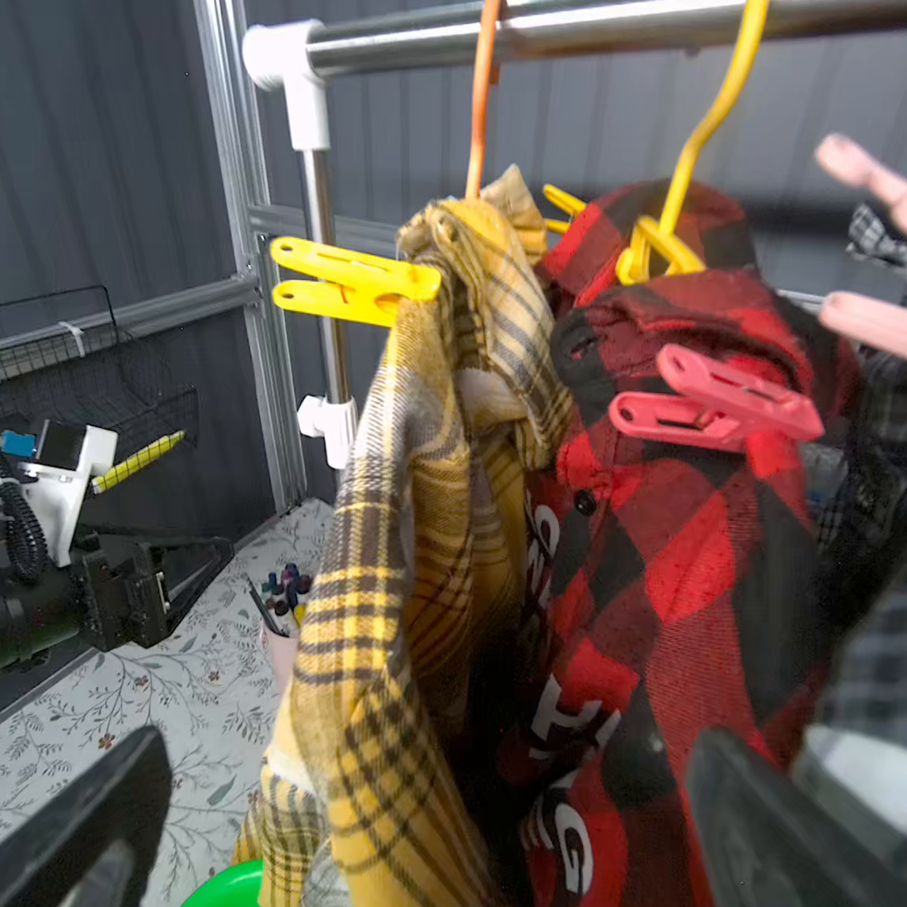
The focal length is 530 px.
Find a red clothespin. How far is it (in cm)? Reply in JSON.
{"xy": [729, 403], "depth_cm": 14.0}
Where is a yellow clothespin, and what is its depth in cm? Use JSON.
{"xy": [364, 288], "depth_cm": 18.3}
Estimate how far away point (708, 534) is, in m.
0.17
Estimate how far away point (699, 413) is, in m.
0.15
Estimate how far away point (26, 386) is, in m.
0.60
